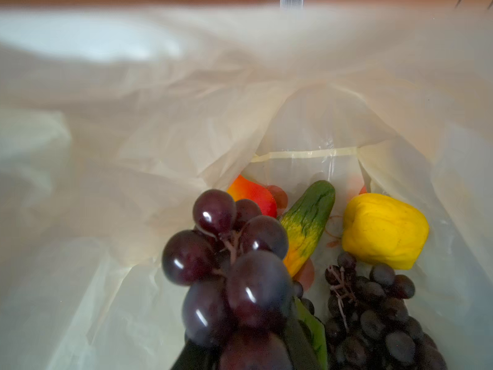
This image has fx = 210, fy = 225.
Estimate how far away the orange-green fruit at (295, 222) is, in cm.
22.0
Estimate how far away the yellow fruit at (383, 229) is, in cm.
19.2
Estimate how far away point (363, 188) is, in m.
0.25
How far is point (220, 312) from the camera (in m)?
0.06
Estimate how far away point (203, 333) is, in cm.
6.5
